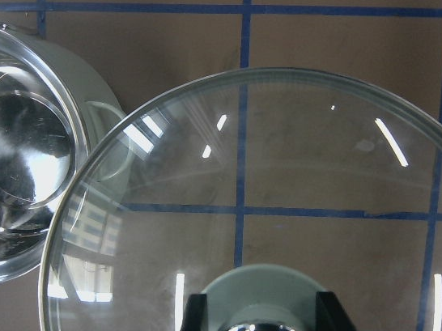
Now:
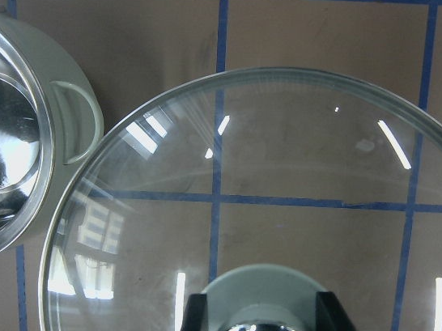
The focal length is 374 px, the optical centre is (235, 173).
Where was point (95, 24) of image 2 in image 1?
[121, 44]
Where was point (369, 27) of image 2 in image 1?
[389, 41]
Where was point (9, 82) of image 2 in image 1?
[41, 102]
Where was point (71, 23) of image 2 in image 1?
[99, 43]
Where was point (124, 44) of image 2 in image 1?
[149, 62]
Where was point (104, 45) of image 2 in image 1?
[131, 64]
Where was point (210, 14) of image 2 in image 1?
[232, 31]
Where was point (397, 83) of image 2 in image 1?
[417, 95]
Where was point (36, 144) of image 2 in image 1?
[66, 160]
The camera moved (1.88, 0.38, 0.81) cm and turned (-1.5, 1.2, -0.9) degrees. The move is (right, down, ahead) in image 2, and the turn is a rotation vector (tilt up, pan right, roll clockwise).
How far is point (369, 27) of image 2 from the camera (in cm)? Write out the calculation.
Match in image 1: (389, 41)
Lens distortion: small
Corrected for the turn = (389, 41) rotated by (1.5, -1.2, 0.9) degrees = (383, 33)
Shift in x = 383 - 369 = 14 px
Pixels from centre = 383 - 235 = 148 px
Depth = (focal length * move right - pixels from centre * move ahead) / shift = (374 * 1.88 - 148 * 0.81) / 14 = (703.12 - 119.88) / 14 = 583.24 / 14 = 41.7 cm
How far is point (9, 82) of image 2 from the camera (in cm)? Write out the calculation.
Match in image 1: (41, 102)
Lens distortion: small
Corrected for the turn = (41, 102) rotated by (1.5, -1.2, 0.9) degrees = (31, 88)
Shift in x = 31 - 9 = 22 px
Pixels from centre = 31 - 235 = -204 px
Depth = (focal length * move right - pixels from centre * move ahead) / shift = (374 * 1.88 - (-204) * 0.81) / 22 = (703.12 - (-165.24)) / 22 = 868.36 / 22 = 39.5 cm
